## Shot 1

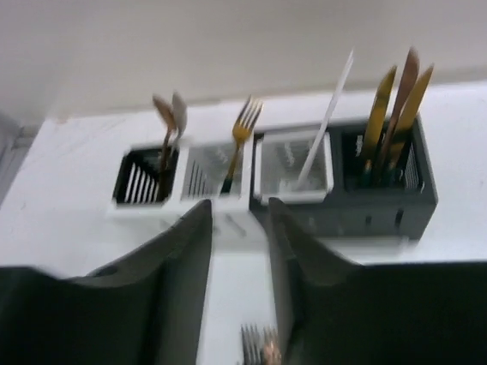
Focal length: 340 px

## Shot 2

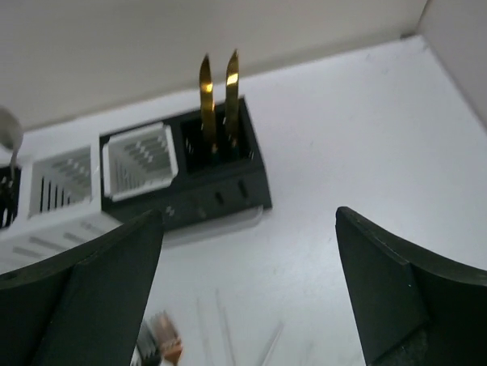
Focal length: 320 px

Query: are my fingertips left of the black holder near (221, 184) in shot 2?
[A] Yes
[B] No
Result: [B] No
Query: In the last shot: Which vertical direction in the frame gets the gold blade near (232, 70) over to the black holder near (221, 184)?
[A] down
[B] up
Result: [A] down
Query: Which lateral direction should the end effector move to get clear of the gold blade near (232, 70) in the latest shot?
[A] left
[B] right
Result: [B] right
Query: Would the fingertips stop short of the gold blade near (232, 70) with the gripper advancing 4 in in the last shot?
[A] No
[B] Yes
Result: [B] Yes
